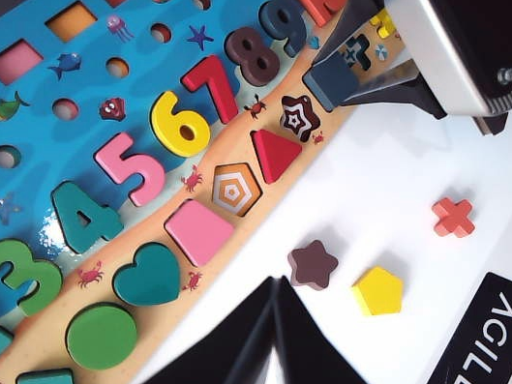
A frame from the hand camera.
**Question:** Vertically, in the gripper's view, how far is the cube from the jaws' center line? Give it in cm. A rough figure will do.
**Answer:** 3 cm up

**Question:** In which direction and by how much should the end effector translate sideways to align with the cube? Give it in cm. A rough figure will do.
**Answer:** 2 cm right

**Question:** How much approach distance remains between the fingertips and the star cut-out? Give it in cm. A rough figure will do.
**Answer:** 21 cm

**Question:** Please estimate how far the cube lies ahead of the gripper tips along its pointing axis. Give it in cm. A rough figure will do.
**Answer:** 22 cm

